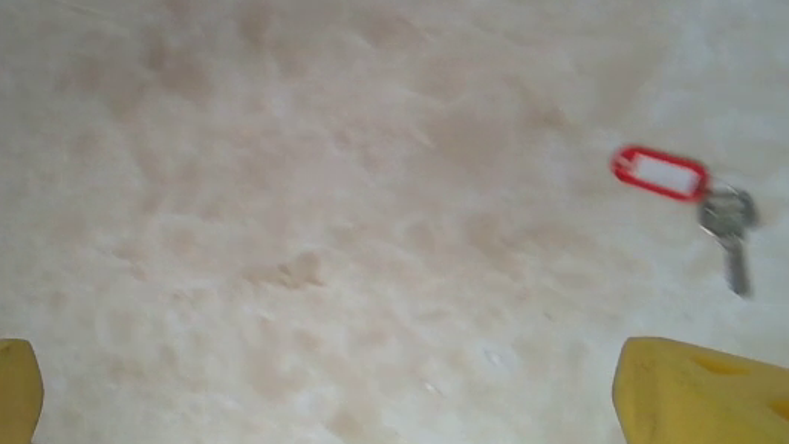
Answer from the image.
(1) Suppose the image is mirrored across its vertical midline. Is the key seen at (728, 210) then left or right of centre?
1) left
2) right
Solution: 1
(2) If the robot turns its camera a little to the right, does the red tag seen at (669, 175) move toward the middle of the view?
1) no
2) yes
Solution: 2
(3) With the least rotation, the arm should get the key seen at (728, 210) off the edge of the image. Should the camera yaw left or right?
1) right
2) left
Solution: 2
